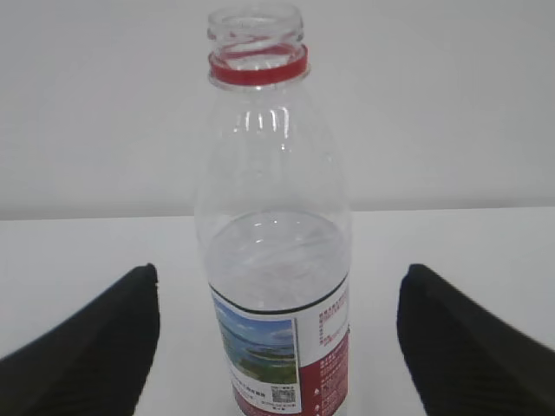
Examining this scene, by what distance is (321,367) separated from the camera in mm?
188

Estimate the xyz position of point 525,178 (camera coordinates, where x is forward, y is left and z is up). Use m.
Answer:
(0.398, -0.228, 0.013)

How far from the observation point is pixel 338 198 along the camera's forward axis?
16.47 inches

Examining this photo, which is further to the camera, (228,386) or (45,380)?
(228,386)

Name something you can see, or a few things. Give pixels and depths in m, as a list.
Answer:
- bottle (270, 233): 0.153 m

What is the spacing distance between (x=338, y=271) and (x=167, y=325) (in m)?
0.191

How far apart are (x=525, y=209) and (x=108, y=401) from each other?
402 millimetres

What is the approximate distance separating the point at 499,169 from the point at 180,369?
323 mm

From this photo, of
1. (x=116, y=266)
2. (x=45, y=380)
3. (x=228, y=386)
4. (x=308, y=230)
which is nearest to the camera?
(x=45, y=380)

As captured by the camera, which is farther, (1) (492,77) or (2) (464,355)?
(1) (492,77)

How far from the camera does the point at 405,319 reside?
0.108 m

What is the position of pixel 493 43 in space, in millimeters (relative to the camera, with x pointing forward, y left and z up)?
(333, -166, 115)

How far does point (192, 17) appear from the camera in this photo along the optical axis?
0.335 meters

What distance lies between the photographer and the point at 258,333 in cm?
17.1

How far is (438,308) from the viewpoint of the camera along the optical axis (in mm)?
91

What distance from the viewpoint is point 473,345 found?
3.07 inches

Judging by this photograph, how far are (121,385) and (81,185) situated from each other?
390mm

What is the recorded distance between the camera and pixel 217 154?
1.329 feet
